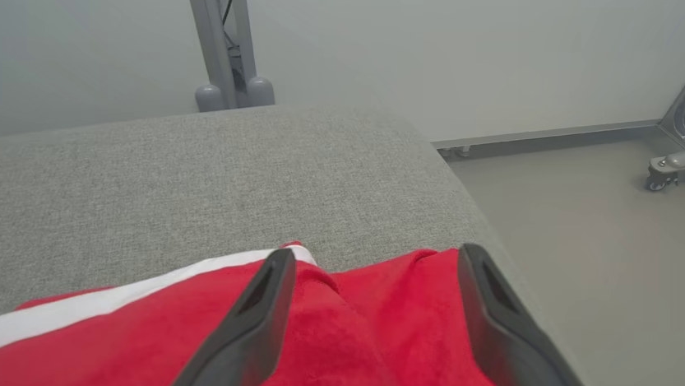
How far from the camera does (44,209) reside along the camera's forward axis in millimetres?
267

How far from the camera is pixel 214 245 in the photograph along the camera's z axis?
247 millimetres

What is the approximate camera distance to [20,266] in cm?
23.2

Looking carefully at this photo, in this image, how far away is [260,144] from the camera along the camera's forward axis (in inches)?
12.96

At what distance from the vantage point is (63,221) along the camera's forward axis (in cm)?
25.9

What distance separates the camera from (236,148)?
12.70 inches

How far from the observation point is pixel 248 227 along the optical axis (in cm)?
25.9

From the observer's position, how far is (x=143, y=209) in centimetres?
26.8

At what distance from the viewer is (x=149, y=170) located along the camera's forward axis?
300 millimetres
